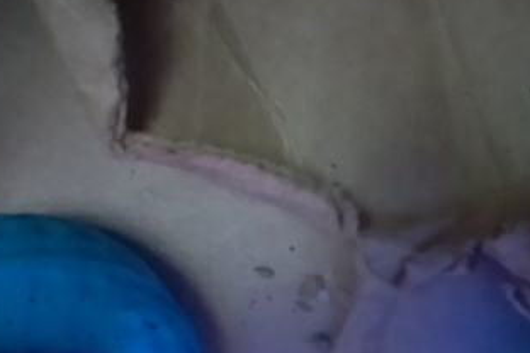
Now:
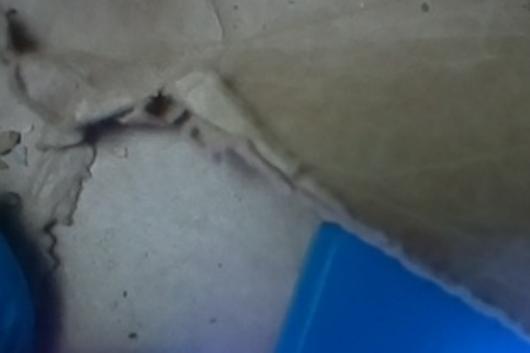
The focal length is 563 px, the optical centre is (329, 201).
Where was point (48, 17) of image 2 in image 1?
[363, 185]
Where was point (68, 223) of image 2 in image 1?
out of view
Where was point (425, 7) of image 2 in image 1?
out of view
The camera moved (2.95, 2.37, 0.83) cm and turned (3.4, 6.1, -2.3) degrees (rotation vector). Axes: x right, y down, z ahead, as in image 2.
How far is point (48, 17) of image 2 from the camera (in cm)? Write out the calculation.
Match in image 1: (363, 185)
Lens distortion: too large to triangulate
Estimated depth ≈ 6.4 cm
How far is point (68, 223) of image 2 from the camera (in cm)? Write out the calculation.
Match in image 1: out of view, so can't triangulate
Estimated depth ≈ 6.9 cm
